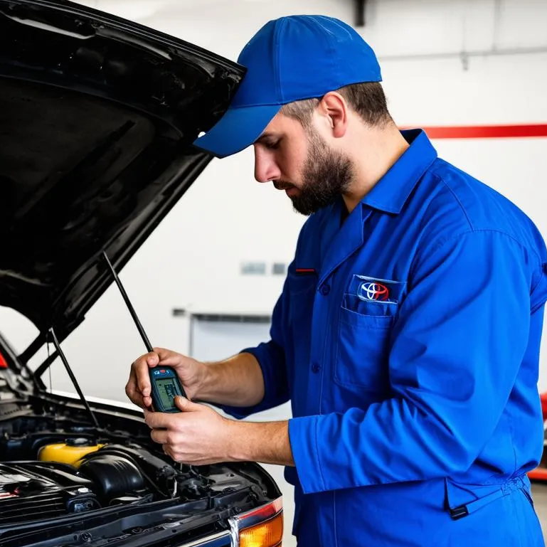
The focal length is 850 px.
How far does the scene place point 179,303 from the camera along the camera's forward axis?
30.7 ft

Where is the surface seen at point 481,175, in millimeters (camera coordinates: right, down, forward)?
(1910, -901, 7924)

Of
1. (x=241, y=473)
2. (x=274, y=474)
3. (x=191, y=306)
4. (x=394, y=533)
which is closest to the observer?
(x=394, y=533)

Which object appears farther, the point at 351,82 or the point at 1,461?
the point at 1,461

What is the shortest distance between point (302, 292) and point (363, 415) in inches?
14.1

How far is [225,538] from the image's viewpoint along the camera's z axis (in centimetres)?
175

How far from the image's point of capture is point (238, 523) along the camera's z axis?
1.79 metres

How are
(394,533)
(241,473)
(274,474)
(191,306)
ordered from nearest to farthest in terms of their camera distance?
(394,533) < (241,473) < (274,474) < (191,306)

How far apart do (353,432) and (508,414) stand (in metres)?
0.30

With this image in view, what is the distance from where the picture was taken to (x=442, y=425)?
1.31 m

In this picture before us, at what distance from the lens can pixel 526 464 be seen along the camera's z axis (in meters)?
1.50

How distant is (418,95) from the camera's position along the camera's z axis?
8.35m

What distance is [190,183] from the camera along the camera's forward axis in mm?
2256

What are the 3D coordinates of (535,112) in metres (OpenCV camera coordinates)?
(2.35, -1.44, 7.76)

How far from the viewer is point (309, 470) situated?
1.37m

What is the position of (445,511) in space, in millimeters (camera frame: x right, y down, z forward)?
(284, 392, 1402)

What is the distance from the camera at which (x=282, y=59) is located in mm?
1433

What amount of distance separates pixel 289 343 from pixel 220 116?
54 centimetres

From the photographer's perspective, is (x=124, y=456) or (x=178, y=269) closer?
(x=124, y=456)

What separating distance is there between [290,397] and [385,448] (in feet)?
1.56

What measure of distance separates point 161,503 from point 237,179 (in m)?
7.49

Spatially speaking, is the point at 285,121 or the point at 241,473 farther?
the point at 241,473

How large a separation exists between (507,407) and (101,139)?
1.12 meters
